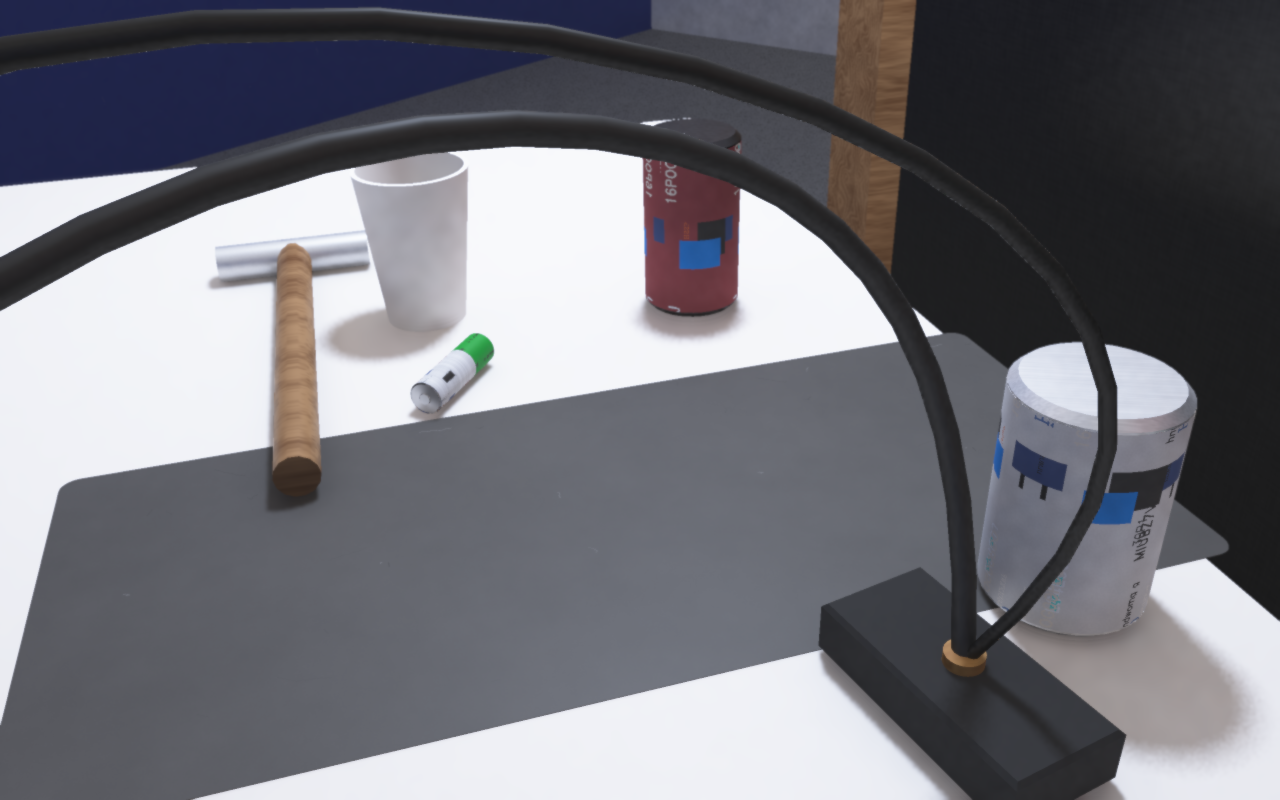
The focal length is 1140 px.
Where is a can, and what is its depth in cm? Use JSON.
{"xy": [691, 229], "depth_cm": 75.0}
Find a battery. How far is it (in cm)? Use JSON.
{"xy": [452, 373], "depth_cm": 68.3}
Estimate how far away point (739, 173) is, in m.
0.353
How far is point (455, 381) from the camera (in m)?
0.683
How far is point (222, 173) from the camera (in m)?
0.262
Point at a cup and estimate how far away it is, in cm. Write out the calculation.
Location: (418, 236)
Endpoints: (371, 253), (467, 235)
Apparent size = √((467 - 371)² + (253 - 235)²) = 98 px
Real size ≈ 6.4 cm
Distance from the camera = focal length · real size / apparent size = 1140 · 6.4 / 98 = 74.4 cm
